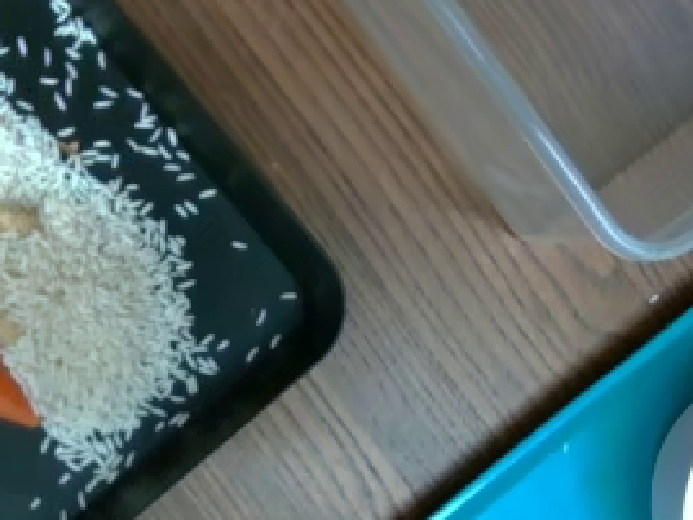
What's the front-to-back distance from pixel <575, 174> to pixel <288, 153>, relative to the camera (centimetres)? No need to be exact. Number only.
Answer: 9
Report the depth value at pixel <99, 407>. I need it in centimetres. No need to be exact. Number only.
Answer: 30
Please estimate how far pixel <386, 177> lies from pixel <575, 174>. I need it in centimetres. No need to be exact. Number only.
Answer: 11
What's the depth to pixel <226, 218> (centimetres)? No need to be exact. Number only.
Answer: 32
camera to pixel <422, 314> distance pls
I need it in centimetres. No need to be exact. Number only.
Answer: 33
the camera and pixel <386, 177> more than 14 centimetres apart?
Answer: yes
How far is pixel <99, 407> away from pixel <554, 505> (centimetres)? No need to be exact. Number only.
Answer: 18
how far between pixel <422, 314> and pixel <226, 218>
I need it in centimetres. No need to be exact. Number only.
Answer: 8
